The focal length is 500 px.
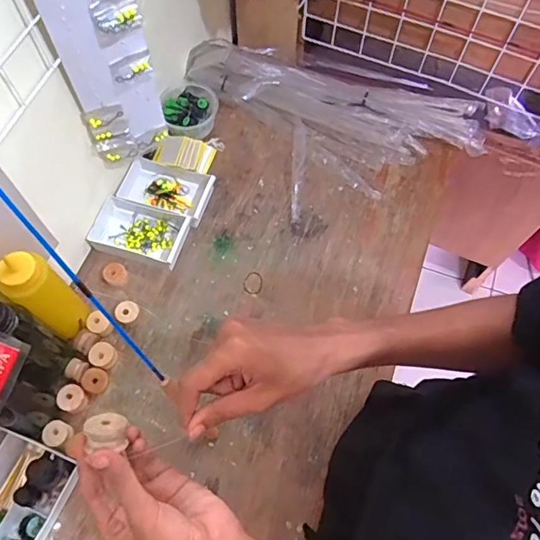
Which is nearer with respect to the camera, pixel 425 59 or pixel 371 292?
pixel 371 292

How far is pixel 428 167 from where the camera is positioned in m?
0.860

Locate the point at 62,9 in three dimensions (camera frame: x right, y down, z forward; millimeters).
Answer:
(-212, -266, 512)

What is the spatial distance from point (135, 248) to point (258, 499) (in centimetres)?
40.5

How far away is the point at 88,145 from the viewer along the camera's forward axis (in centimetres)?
70.2

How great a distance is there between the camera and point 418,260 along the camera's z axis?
2.574 feet

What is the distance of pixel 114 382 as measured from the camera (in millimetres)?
698

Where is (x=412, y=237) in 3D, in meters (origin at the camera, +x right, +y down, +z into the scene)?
(0.228, -0.052, 0.803)

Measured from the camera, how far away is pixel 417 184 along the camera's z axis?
0.846 m

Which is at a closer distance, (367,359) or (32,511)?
(367,359)

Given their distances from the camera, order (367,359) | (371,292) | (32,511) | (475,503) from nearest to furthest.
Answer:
(475,503) < (367,359) < (32,511) < (371,292)

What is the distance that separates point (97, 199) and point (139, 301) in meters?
0.165

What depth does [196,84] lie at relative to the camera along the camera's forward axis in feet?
2.817

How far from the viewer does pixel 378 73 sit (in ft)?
3.204

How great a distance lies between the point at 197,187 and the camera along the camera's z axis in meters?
0.826

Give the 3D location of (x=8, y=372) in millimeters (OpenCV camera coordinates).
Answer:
(-281, 110, 539)

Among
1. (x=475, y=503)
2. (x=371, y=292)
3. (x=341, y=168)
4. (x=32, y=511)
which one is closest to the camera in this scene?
(x=475, y=503)

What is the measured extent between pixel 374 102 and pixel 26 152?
54.9 centimetres

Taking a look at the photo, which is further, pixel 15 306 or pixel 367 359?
pixel 15 306

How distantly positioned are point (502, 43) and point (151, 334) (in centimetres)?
72.7

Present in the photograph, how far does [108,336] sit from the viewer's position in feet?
2.337

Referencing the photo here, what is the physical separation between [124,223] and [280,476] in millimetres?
451

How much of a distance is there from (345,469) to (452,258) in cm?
116.7
